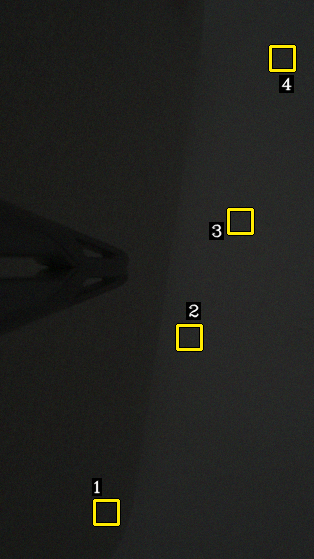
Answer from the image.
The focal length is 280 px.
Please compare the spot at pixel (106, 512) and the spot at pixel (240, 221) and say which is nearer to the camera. the spot at pixel (106, 512)
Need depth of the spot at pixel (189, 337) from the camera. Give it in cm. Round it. 57cm
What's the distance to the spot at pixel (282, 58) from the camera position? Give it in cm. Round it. 55cm
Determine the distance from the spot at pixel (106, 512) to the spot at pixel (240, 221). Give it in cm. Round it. 52cm
